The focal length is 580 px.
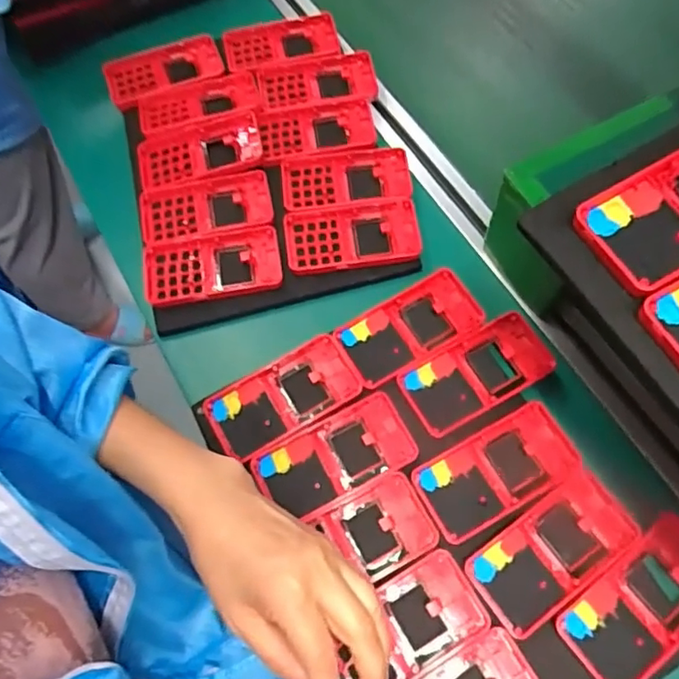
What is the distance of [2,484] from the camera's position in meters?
0.255

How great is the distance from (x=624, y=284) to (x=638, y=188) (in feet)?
0.206

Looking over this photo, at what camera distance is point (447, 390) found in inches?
18.77

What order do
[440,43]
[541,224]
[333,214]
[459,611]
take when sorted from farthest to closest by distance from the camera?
[440,43] → [333,214] → [459,611] → [541,224]

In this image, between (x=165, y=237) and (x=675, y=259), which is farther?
(x=165, y=237)

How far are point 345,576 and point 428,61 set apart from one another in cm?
71.4

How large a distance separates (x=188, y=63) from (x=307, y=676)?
23.92 inches

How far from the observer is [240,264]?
0.548 metres

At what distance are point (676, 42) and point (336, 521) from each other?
73.7cm

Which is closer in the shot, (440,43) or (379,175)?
(379,175)

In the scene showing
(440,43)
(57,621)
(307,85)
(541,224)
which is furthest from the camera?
(440,43)

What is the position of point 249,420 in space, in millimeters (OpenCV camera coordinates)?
(-74, 67, 477)

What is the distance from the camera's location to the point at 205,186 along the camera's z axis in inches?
22.44

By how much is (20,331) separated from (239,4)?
521 millimetres

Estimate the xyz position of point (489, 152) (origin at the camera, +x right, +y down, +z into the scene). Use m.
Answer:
(0.228, -0.284, 0.878)

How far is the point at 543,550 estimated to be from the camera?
43.0 cm

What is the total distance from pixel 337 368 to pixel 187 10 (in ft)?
1.672

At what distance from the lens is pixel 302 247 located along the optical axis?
53.9cm

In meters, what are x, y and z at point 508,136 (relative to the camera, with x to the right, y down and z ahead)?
(0.244, -0.294, 0.836)

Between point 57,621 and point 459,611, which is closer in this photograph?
point 57,621

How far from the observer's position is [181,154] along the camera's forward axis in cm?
59.1

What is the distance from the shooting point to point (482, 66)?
74.8 cm

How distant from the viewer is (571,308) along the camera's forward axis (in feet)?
1.743
